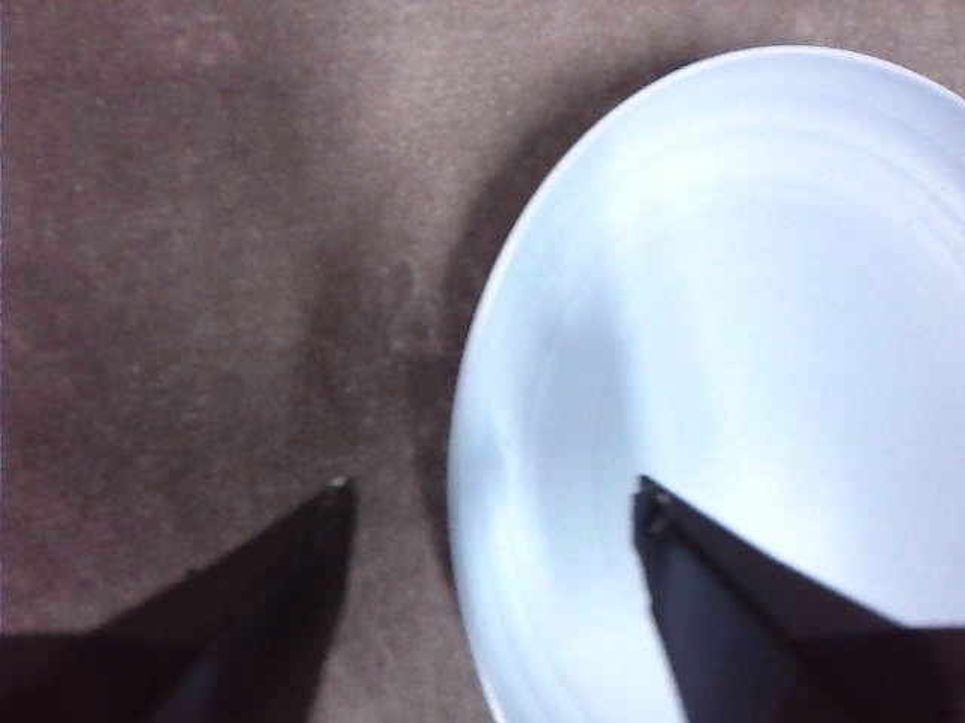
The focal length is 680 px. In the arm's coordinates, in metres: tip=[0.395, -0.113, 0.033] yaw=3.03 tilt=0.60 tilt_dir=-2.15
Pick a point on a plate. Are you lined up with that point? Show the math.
Plate: at (721, 312)
Going straight down, the gripper lands at: (475, 499)
Error right in the image: about 0.069 m
Error up in the image: about 0.046 m
Image right, in the arm's axes = (cos(yaw), sin(yaw)) = (cos(3.03), sin(3.03)) = (-0.994, 0.111)
Image up, in the arm's axes = (-sin(yaw), cos(yaw)) = (-0.111, -0.994)
Move = error right * image right + error up * image up = 0.069 * (-0.994, 0.111) + 0.046 * (-0.111, -0.994) = (-0.074, -0.038) m
Target = tip + move = (0.395, -0.113) + (-0.074, -0.038) = (0.321, -0.151) m
Length of the move = sqrt((-0.074)^2 + (-0.038)^2) = 0.083 m
Lined up (within 0.02 m)? 0.083 >= 0.02, so no
